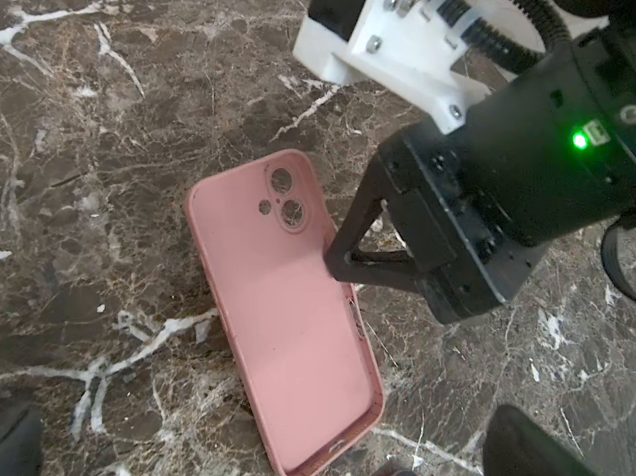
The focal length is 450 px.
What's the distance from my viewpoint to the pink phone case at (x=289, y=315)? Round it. Roughly 24 cm from the viewpoint.
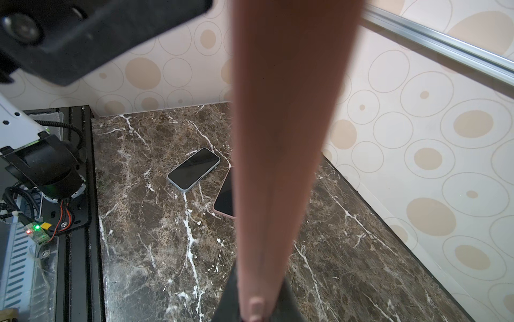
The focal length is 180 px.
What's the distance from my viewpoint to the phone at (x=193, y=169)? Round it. Roughly 53 cm from the viewpoint.
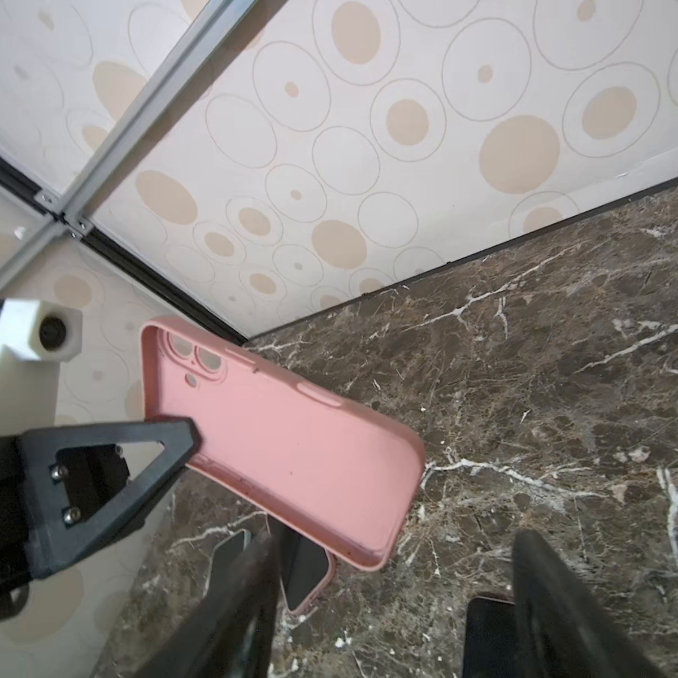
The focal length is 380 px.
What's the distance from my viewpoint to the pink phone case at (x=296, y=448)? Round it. Roughly 18 cm from the viewpoint.
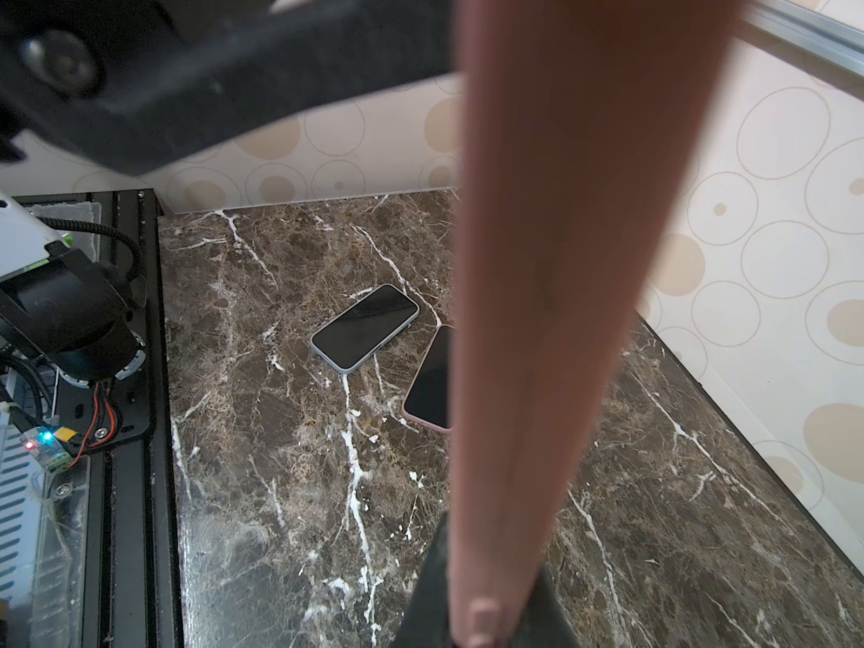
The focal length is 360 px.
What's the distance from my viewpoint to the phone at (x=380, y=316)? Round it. Roughly 54 cm from the viewpoint.
